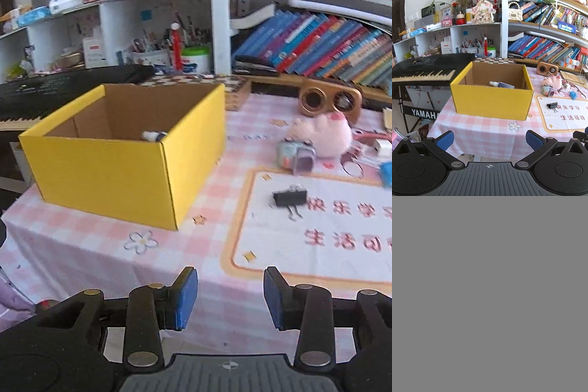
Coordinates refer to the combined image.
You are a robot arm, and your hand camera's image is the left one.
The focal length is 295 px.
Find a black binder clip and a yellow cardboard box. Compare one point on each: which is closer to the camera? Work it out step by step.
Black binder clip: at (290, 197), depth ~ 37.9 cm
Yellow cardboard box: at (113, 174), depth ~ 31.8 cm
Depths: 31.8 < 37.9
Answer: yellow cardboard box
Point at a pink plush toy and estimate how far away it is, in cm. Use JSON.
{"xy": [320, 133], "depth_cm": 44.4}
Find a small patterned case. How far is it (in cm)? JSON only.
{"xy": [296, 157], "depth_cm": 42.5}
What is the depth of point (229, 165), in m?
0.465
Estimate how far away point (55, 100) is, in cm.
71.7
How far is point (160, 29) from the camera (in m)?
0.954
